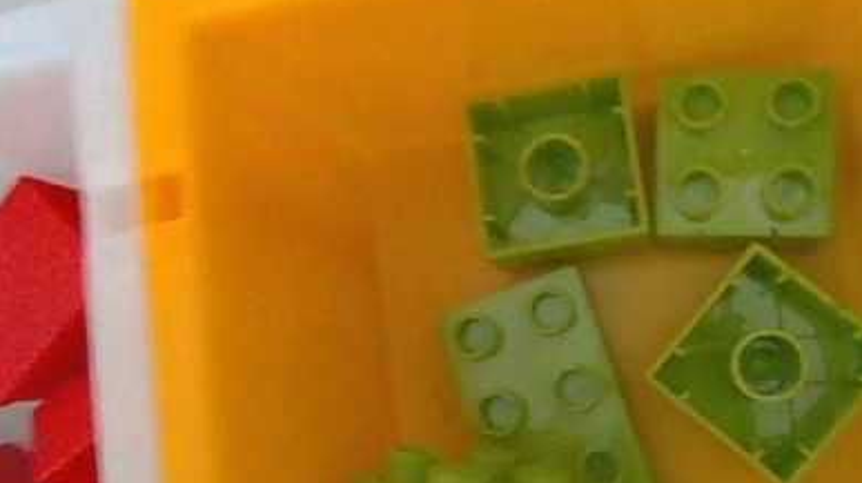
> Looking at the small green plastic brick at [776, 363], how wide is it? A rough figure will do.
About 3cm
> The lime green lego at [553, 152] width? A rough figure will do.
About 3cm
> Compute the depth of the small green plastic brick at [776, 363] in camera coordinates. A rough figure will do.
About 16cm
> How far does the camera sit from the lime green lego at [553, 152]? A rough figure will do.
About 17cm
